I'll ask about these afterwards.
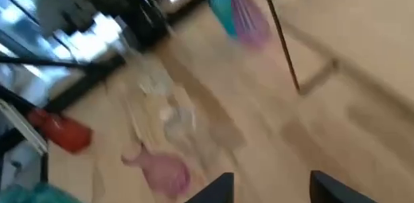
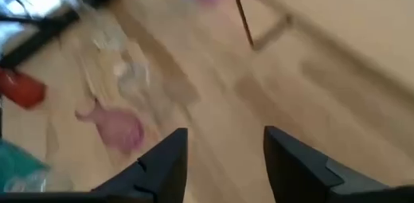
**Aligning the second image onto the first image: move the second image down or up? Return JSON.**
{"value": "down"}

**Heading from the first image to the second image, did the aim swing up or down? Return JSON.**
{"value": "down"}

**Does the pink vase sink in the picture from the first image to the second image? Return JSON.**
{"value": "no"}

